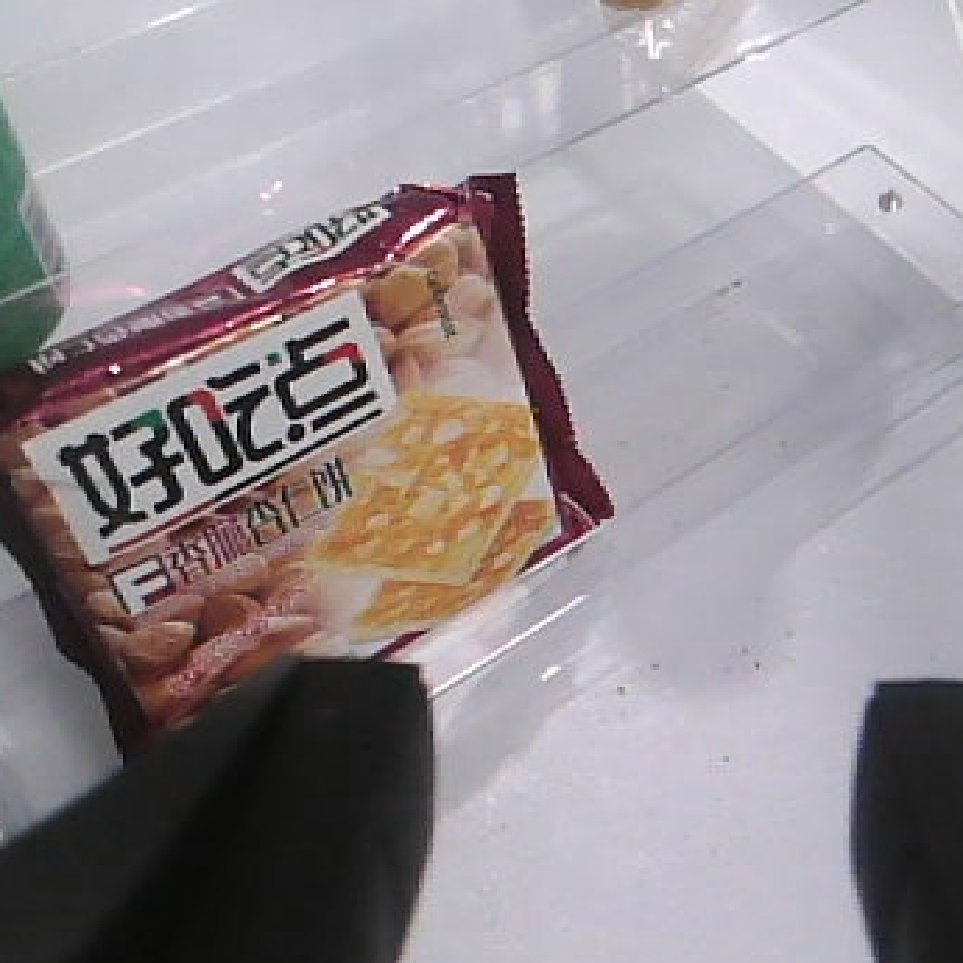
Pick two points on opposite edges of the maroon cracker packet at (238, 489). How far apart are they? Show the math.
Real span ≈ 13.5 cm
Edges: (34, 584), (541, 349)
Span in pixels = sqrt((541 - 34)^2 + (584 - 349)^2) = 559 px
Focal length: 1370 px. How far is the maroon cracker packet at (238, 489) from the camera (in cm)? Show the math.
Distance = focal length * real span / span in pixels = 1370 * 13.5 / 559 = 33.1 cm
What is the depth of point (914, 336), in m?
0.484
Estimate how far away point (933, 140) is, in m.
0.549
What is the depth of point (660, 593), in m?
0.417
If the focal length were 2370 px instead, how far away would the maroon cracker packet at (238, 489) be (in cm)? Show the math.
Distance = focal length * real span / span in pixels = 2370 * 13.5 / 559 = 57.2 cm
